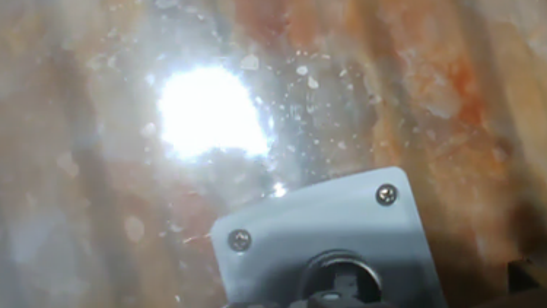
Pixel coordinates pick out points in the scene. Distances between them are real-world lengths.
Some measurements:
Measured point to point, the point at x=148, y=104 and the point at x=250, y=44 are 2.1 inches apart.
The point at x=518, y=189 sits 11.8 inches from the camera.
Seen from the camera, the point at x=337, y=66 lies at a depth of 11.8 inches.
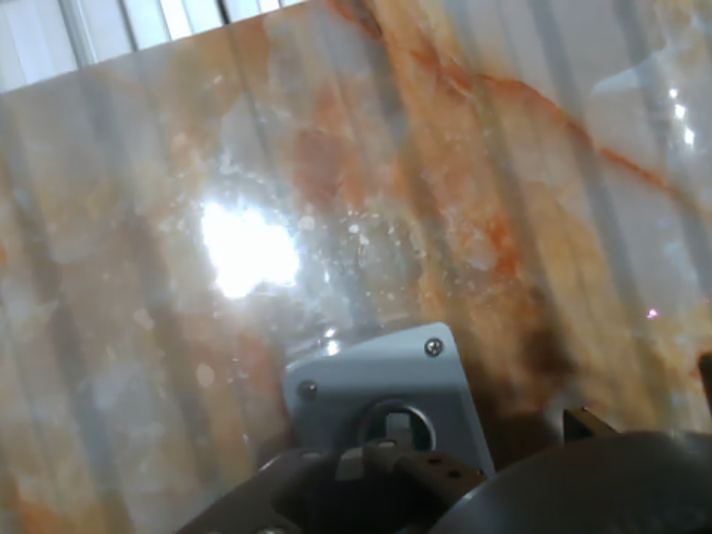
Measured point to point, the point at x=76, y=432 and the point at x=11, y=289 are 2.9 inches apart.
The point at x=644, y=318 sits 13.7 inches from the camera.
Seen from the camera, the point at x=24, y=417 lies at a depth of 12.4 inches.
